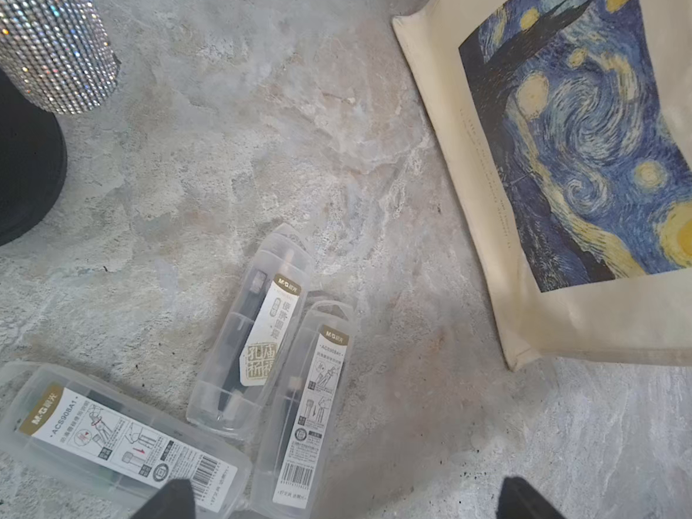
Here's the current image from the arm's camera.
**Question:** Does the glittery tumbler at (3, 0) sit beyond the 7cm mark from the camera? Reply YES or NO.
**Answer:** YES

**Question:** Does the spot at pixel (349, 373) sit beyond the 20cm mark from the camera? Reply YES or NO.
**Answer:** YES

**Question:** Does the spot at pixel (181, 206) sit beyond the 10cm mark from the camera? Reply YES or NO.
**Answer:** YES

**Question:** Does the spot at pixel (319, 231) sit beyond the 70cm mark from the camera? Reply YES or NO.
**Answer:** NO

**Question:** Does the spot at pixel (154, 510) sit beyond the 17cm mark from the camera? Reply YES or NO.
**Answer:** NO

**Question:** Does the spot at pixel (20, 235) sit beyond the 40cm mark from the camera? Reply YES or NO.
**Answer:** NO

